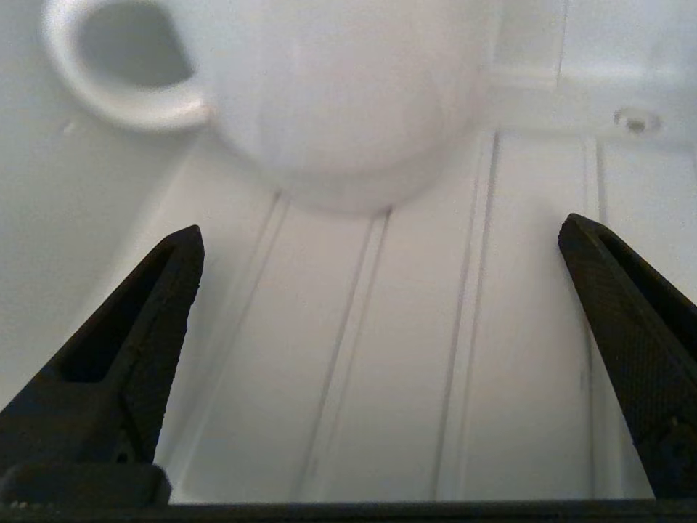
how about point (548, 264), is it farther than 2 inches from the camera
yes
Need to know the nearer one: point (416, 394) or point (523, 30).
point (416, 394)
I need to know which of point (629, 320) and point (481, 259) is farther from the camera.
point (481, 259)
Which one is more in the foreground, point (140, 458) or point (294, 471)?
point (140, 458)
Please compute the straight-line distance between point (294, 471) and point (140, 458).
1.6 inches
